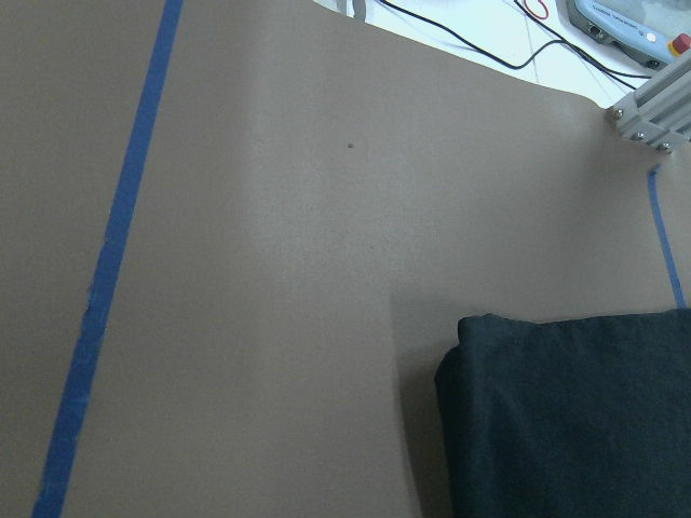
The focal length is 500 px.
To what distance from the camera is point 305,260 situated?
278 millimetres

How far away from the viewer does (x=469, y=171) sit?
354 millimetres

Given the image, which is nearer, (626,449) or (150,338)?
(150,338)

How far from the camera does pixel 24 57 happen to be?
26.1 cm

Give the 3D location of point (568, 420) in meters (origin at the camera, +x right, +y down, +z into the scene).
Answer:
(0.132, 0.094, 0.298)

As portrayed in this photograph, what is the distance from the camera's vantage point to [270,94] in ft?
1.027

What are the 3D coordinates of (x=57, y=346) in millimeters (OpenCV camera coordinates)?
(-124, 37, 216)

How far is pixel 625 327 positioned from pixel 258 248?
0.260 m

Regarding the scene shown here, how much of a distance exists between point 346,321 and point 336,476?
7.8 cm

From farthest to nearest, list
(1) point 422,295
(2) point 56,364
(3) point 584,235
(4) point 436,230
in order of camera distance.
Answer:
1. (3) point 584,235
2. (4) point 436,230
3. (1) point 422,295
4. (2) point 56,364

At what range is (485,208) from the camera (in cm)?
34.6

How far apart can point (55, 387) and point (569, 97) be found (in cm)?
43.2

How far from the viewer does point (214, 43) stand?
0.311m

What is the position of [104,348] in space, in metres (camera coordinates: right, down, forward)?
(-0.107, 0.038, 0.223)

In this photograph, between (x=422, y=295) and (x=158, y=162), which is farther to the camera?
(x=422, y=295)

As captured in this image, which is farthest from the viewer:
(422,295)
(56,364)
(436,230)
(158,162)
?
(436,230)

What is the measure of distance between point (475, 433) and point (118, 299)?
0.638ft

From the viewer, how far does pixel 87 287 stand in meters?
0.230

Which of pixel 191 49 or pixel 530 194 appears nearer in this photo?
pixel 191 49

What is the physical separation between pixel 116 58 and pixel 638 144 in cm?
42.0

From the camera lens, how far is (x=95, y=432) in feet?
0.686

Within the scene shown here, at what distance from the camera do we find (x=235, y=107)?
29.9 cm

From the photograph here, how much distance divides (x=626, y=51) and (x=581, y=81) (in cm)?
12.9
